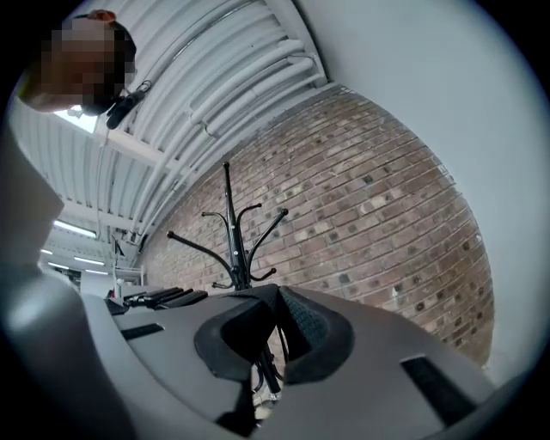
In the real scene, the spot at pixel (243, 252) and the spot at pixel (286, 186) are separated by 445 millimeters, point to point.
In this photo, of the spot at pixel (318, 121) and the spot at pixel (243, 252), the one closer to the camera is the spot at pixel (243, 252).
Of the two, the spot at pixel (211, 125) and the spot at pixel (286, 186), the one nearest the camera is the spot at pixel (286, 186).
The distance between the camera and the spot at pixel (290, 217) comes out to 633 millimeters.
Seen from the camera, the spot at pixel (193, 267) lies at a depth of 934 millimeters.
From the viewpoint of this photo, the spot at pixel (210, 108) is 703 millimeters away.
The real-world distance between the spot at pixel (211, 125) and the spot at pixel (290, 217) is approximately 974 millimeters.
